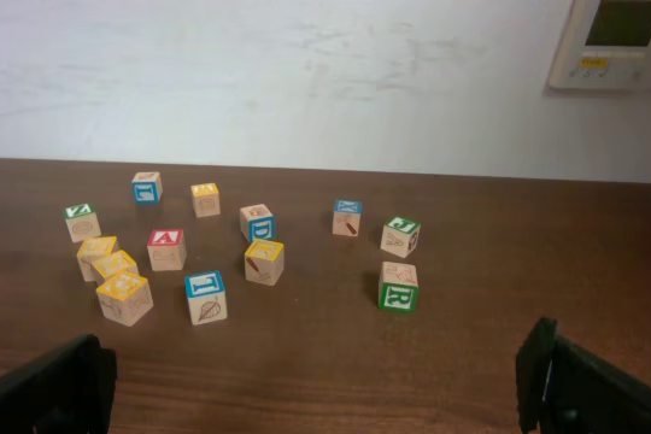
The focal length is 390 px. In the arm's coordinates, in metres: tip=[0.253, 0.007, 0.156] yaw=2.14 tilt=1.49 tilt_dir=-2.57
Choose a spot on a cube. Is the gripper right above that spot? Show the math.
Cube: pixel (206, 295)
Where the gripper would land: below the picture
Offset right in the picture ≈ -0.073 m
Offset up in the picture ≈ 0.181 m
Picture right, in the arm's axes = (cos(yaw), sin(yaw)) = (cos(2.14), sin(2.14)) = (-0.539, 0.842)
Picture up, in the arm's axes = (-sin(yaw), cos(yaw)) = (-0.842, -0.539)
Move = offset right × picture right + offset up × picture up = -0.073 × (-0.539, 0.842) + 0.181 × (-0.842, -0.539) = (-0.113, -0.159) m
Goal = tip + move = (0.253, 0.007) + (-0.113, -0.159) = (0.140, -0.152) m
Distance to move = √((-0.113)² + (-0.159)²) = 0.195 m
Lined up (within 0.02 m)? 0.195 ≥ 0.02, so no
